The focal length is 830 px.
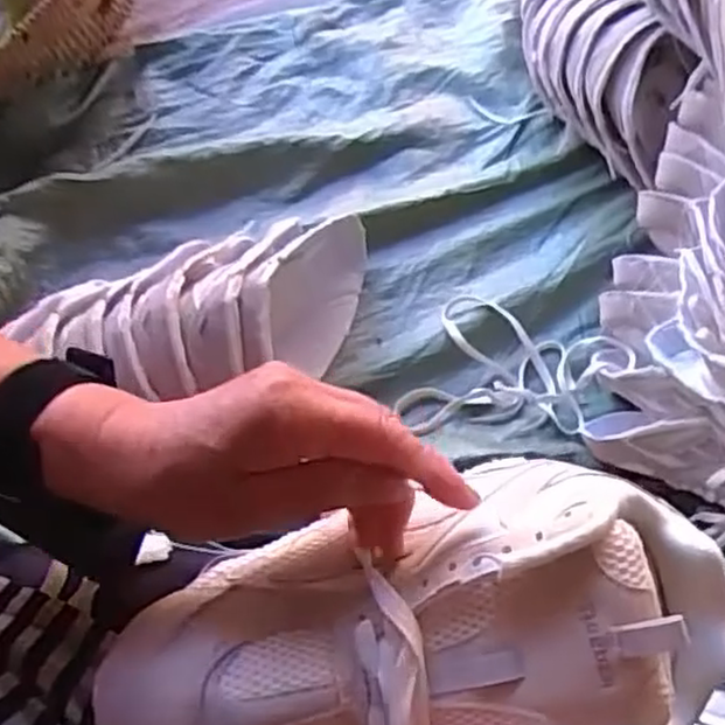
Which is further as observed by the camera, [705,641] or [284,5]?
[284,5]

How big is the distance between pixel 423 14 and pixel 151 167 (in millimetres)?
432

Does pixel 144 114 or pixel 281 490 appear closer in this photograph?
pixel 281 490

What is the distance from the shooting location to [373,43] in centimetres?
110.7

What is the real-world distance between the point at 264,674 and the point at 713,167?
0.67 m

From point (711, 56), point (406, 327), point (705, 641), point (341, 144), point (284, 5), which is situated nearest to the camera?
point (705, 641)

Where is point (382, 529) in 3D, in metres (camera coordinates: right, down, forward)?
(0.008, 0.068, 0.332)

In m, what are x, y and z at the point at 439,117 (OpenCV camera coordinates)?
(0.094, -0.294, 1.036)

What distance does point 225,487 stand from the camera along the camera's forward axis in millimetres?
315

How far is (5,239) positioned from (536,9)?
25.84 inches

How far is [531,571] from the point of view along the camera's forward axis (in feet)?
1.01

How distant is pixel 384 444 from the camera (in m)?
0.31

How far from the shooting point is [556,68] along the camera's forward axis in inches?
37.60

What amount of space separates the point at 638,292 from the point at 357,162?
0.37 metres

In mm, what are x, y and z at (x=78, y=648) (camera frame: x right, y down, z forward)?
(-124, 125, 358)

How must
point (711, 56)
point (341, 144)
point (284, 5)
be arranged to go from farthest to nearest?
point (284, 5) > point (341, 144) > point (711, 56)

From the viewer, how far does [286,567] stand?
1.159 ft

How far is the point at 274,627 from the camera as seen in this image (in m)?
0.33

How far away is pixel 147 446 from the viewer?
313mm

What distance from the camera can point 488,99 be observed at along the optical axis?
105.7 centimetres

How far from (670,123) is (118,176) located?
1.951 feet

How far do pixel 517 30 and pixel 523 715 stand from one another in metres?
0.98
